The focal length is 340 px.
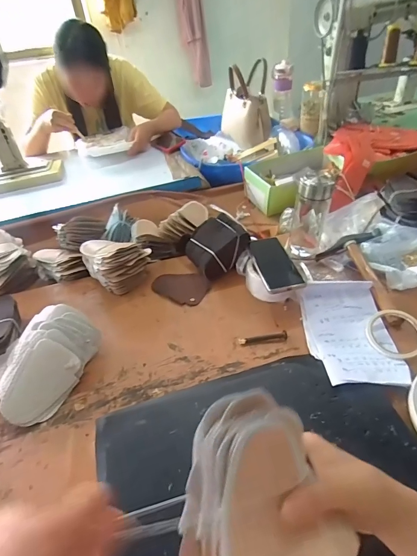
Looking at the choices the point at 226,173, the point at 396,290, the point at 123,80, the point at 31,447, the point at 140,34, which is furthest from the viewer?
the point at 140,34

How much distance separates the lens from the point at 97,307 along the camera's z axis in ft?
2.364

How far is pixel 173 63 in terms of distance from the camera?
216.4 cm

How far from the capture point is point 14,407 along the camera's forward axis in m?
0.515

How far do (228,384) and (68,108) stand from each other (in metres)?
1.252

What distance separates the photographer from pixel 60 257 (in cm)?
81.8

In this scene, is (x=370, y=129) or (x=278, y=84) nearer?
(x=370, y=129)

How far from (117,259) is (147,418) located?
0.333 metres

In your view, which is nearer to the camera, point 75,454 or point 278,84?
point 75,454

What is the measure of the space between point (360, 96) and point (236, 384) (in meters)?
1.657

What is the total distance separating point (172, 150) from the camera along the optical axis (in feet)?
3.769

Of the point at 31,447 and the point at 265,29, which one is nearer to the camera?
the point at 31,447

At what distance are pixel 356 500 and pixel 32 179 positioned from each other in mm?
1171

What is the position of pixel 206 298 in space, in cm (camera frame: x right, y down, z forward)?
(-0.3, 4.3, 70.5)

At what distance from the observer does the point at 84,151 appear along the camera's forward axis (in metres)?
1.197

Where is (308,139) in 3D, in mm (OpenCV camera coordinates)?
(361, -498, 1214)

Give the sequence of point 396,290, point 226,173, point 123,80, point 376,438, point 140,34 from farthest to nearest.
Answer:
point 140,34
point 123,80
point 226,173
point 396,290
point 376,438

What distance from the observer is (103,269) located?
2.312ft

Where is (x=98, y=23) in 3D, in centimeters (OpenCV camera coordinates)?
(-62.9, -145.2, 192.9)

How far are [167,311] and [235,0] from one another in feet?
7.258

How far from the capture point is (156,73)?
7.218ft

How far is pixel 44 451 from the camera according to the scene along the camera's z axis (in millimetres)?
493

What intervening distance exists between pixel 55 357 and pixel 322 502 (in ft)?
1.440
